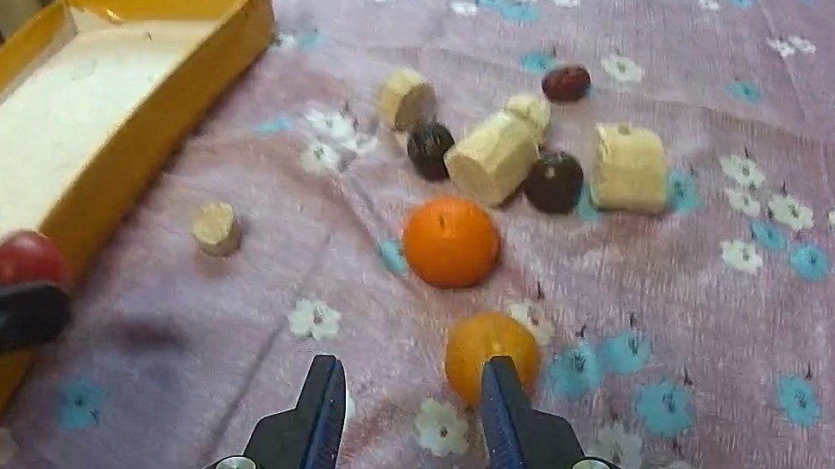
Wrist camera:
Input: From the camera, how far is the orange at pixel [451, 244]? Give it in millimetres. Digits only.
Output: 190
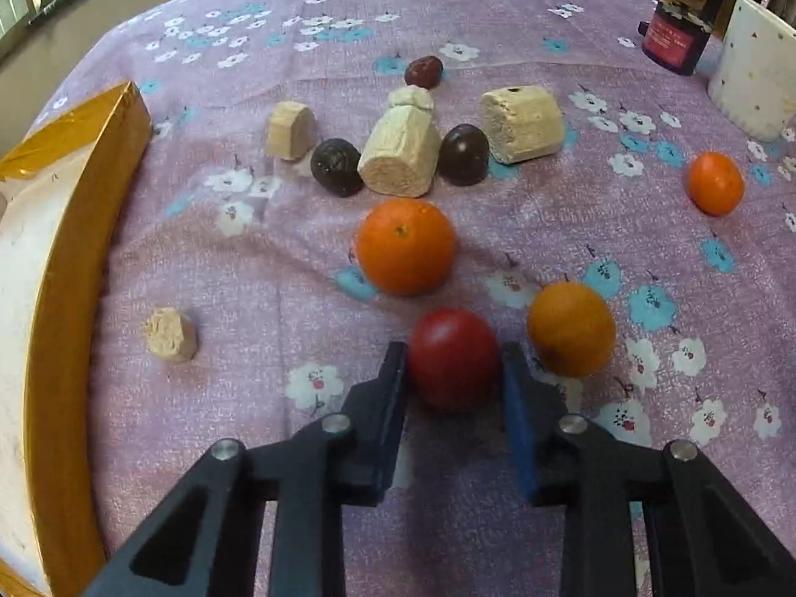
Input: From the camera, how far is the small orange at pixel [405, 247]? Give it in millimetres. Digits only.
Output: 121
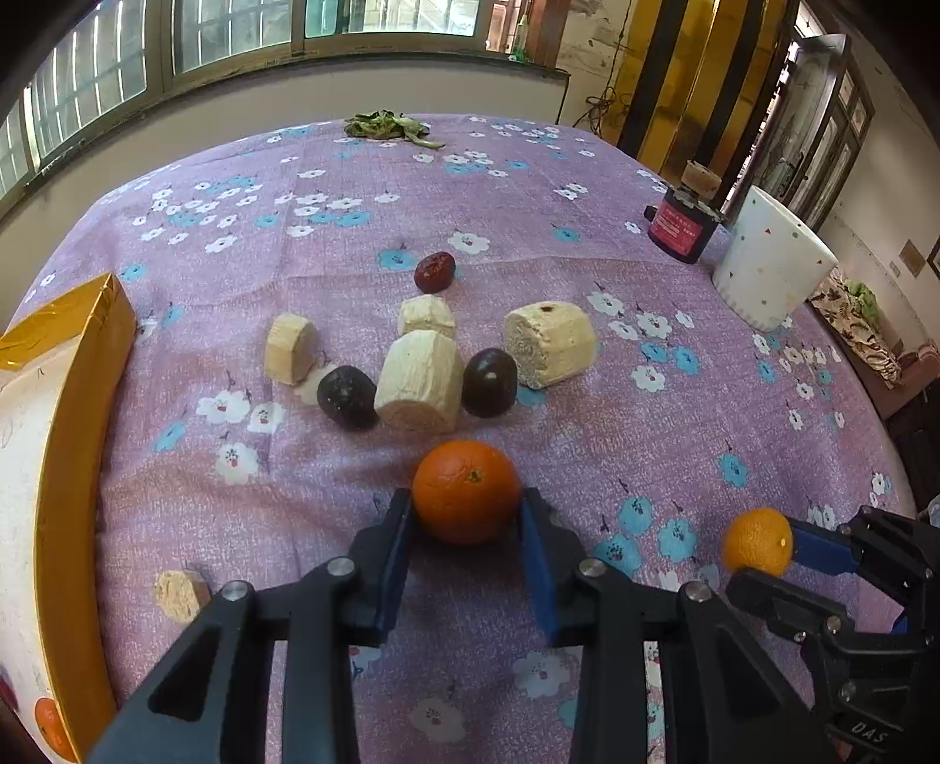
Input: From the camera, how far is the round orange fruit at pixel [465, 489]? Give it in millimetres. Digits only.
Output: 104
